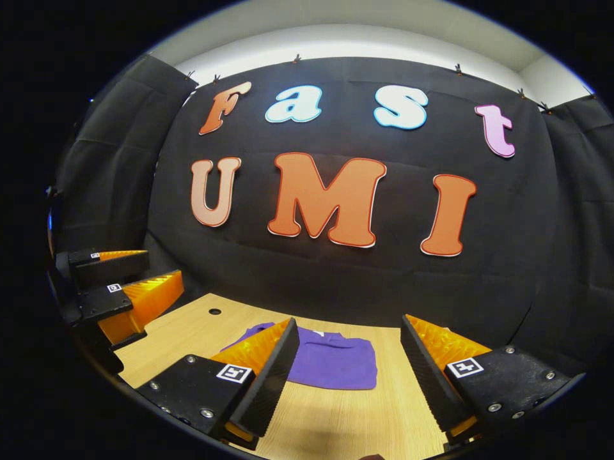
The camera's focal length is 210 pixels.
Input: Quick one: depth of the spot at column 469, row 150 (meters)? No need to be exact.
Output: 0.48
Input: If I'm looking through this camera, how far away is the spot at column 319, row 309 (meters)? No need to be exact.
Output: 0.75
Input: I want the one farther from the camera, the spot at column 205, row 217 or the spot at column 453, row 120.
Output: spot at column 205, row 217
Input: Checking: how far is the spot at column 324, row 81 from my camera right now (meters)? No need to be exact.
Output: 0.59
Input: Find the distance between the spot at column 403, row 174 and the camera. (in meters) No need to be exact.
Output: 0.56
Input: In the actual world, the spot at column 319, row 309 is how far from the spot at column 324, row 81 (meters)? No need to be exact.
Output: 1.01
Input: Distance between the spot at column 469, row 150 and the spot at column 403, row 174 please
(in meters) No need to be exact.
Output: 0.28
